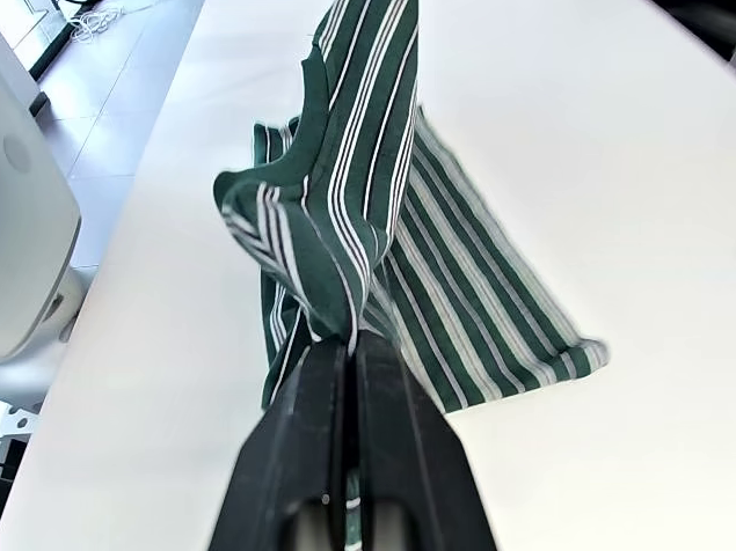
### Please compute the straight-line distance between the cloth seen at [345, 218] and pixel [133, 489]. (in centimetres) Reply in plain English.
Measured point to point, the cloth seen at [345, 218] and pixel [133, 489] are 20.6 centimetres apart.

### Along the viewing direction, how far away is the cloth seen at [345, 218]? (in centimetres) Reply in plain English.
The depth of the cloth seen at [345, 218] is 13.2 centimetres.

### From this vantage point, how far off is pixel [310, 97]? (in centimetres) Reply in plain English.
Relative to the camera, pixel [310, 97] sits at a depth of 14.9 centimetres.

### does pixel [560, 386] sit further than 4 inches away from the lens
Yep

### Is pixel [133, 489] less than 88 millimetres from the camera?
Nope

